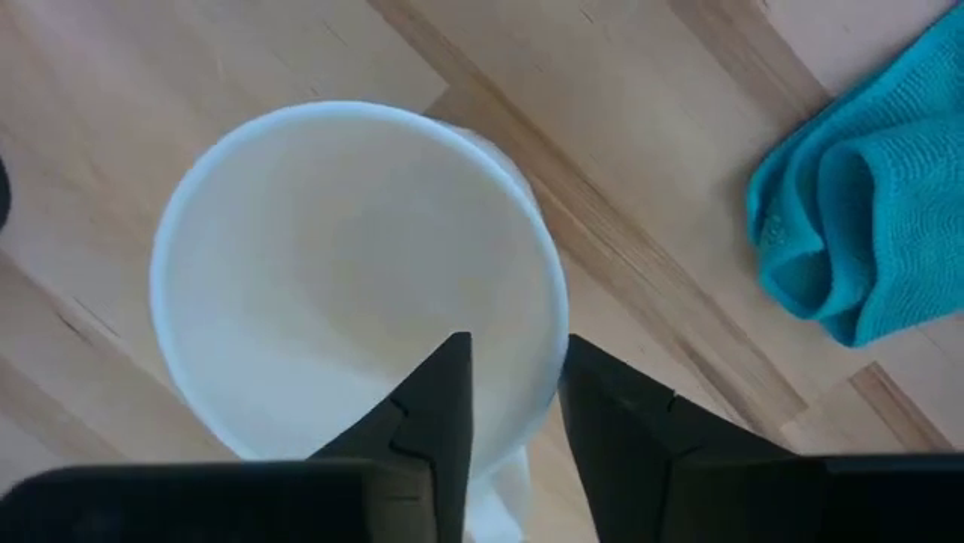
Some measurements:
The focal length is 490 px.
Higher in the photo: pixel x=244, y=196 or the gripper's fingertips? Pixel x=244, y=196.
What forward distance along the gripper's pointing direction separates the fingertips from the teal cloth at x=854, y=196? 0.054 meters.
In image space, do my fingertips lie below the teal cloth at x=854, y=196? Yes.
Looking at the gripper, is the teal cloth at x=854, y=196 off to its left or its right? Right!
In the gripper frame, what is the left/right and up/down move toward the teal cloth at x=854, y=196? 0.106 meters right, then 0.024 meters up.
